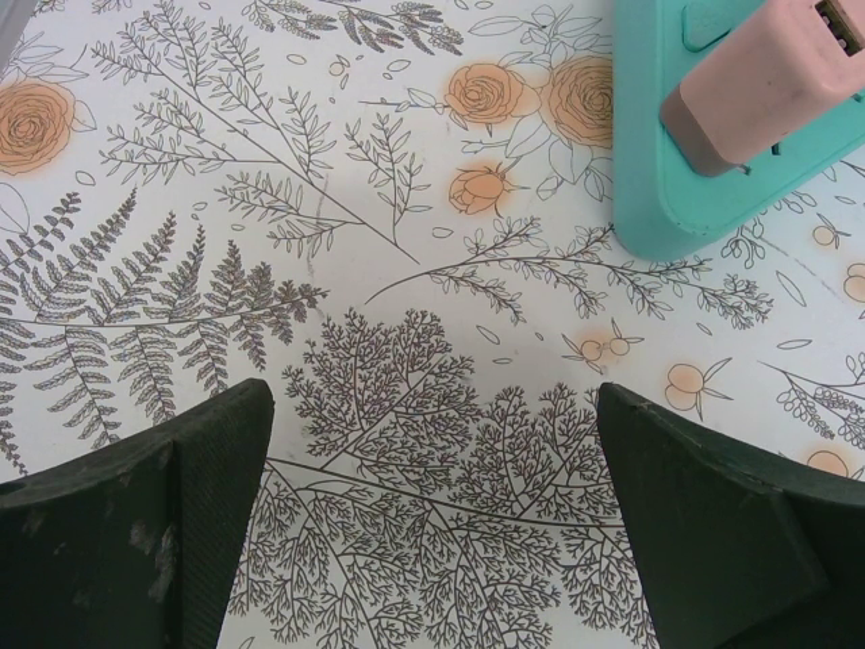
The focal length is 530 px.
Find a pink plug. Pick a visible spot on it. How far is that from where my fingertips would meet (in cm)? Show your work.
Where the fingertips would meet: pixel (431, 392), depth: about 14.9 cm
Pink plug: pixel (791, 64), depth: about 10.6 cm
Ahead = object depth - fingertip depth = 10.6 - 14.9 = -4.3 cm
Right of the fingertips: about 7.2 cm
Down from the fingertips: about -7.2 cm
Distance = sqrt(ahead^2 + right^2 + down^2) = sqrt((-4.3)^2 + 7.2^2 + (-7.2)^2) = 11.1 cm
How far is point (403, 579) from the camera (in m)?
0.156
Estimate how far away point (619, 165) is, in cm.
16.8
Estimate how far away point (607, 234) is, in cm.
18.0
